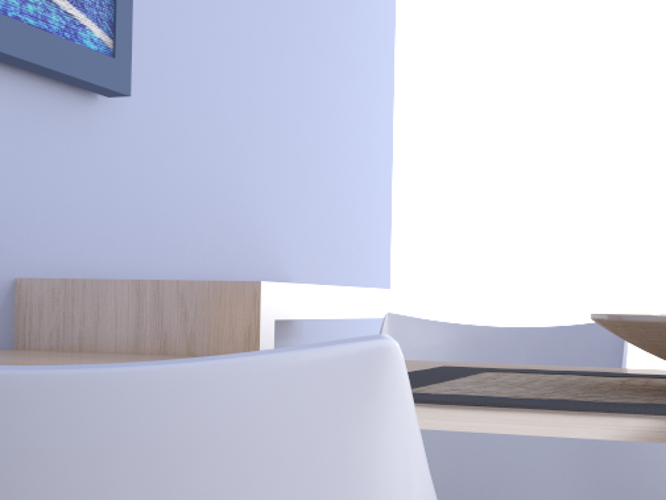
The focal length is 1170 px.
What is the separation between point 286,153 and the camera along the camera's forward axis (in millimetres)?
3165

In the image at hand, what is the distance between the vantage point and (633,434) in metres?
0.83

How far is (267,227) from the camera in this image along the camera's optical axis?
3.04 metres

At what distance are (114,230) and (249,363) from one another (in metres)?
1.77

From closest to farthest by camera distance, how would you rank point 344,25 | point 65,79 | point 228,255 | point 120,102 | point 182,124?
point 65,79
point 120,102
point 182,124
point 228,255
point 344,25

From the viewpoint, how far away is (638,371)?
1.69m

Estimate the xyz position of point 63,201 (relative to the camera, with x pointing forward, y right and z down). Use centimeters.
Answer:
(215, -49, -9)

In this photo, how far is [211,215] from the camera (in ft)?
8.96

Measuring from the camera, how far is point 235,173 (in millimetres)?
2855

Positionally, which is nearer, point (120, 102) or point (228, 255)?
point (120, 102)

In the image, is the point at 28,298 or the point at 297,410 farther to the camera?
the point at 28,298

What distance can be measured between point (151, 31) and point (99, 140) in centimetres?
32

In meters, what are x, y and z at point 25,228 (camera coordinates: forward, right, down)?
(2.04, -0.54, -0.04)

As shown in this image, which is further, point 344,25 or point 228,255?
point 344,25

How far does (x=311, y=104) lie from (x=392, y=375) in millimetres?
2779

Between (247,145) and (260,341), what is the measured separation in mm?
1149

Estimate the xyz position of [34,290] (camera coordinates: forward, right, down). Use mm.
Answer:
(1994, -509, 70)

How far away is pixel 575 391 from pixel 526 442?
432mm

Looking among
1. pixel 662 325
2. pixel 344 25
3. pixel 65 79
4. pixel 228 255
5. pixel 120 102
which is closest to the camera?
pixel 662 325

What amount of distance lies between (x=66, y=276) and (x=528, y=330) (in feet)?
2.80

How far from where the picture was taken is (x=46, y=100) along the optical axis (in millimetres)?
2100

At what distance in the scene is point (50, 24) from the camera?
6.54 feet

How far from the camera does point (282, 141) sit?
314 cm
